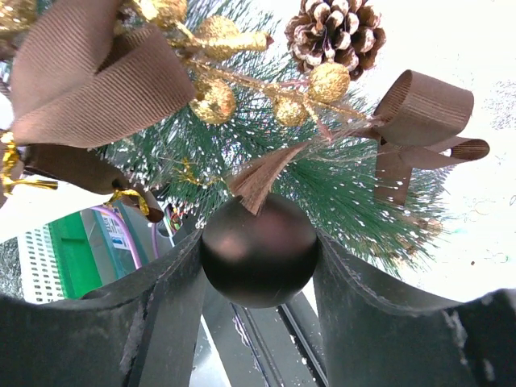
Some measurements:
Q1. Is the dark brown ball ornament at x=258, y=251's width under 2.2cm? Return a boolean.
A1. false

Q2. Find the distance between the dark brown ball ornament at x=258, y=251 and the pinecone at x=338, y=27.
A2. 86mm

